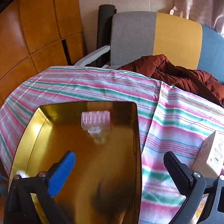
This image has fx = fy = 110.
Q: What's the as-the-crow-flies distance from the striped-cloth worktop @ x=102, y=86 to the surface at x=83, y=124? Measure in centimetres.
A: ~17.4cm
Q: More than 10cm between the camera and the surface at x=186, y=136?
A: yes
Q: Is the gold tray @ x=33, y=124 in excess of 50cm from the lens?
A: no
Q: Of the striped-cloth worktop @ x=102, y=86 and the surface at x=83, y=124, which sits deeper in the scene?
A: the striped-cloth worktop @ x=102, y=86
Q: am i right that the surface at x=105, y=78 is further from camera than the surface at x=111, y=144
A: yes
